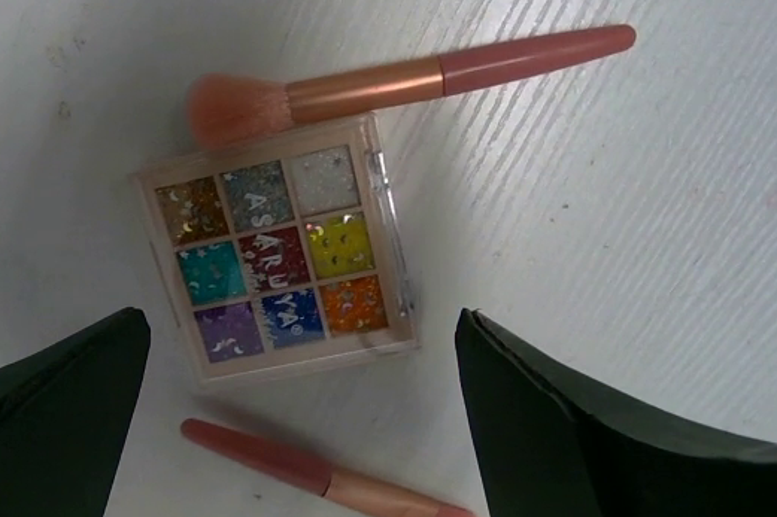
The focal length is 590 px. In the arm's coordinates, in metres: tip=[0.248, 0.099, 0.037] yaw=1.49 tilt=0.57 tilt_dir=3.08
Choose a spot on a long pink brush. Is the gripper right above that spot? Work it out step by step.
Long pink brush: at (413, 79)
Going straight down, the gripper lands at: (303, 285)
Error right in the picture ≈ 0.028 m
Error up in the picture ≈ 0.058 m
Picture right, in the arm's axes = (cos(yaw), sin(yaw)) = (cos(1.49), sin(1.49)) = (0.081, 0.997)
Picture up, in the arm's axes = (-sin(yaw), cos(yaw)) = (-0.997, 0.081)
Move = error right × picture right + error up × picture up = 0.028 × (0.081, 0.997) + 0.058 × (-0.997, 0.081) = (-0.056, 0.033) m
New position = tip + move = (0.248, 0.099) + (-0.056, 0.033) = (0.192, 0.132) m
Distance to move = √((-0.056)² + 0.033²) = 0.065 m
Lined up (within 0.02 m)? 0.065 ≥ 0.02, so no
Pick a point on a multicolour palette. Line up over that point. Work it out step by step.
Multicolour palette: at (276, 267)
Going straight down, the gripper lands at: (303, 285)
Error right in the picture ≈ -0.008 m
Error up in the picture ≈ 0.005 m
Picture right, in the arm's axes = (cos(yaw), sin(yaw)) = (cos(1.49), sin(1.49)) = (0.081, 0.997)
Picture up, in the arm's axes = (-sin(yaw), cos(yaw)) = (-0.997, 0.081)
Move = error right × picture right + error up × picture up = -0.008 × (0.081, 0.997) + 0.005 × (-0.997, 0.081) = (-0.006, -0.008) m
New position = tip + move = (0.248, 0.099) + (-0.006, -0.008) = (0.242, 0.091) m
Distance to move = √((-0.006)² + (-0.008)²) = 0.010 m
Lined up already (within 0.02 m)? 0.010 < 0.02, so yes
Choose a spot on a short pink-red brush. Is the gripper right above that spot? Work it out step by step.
Short pink-red brush: at (324, 481)
Going straight down, the gripper lands at: (303, 285)
Error right in the picture ≈ 0.007 m
Error up in the picture ≈ -0.069 m
Picture right, in the arm's axes = (cos(yaw), sin(yaw)) = (cos(1.49), sin(1.49)) = (0.081, 0.997)
Picture up, in the arm's axes = (-sin(yaw), cos(yaw)) = (-0.997, 0.081)
Move = error right × picture right + error up × picture up = 0.007 × (0.081, 0.997) + (-0.069) × (-0.997, 0.081) = (0.069, 0.001) m
New position = tip + move = (0.248, 0.099) + (0.069, 0.001) = (0.317, 0.100) m
Distance to move = √(0.069² + 0.001²) = 0.069 m
Lined up (within 0.02 m)? 0.069 ≥ 0.02, so no
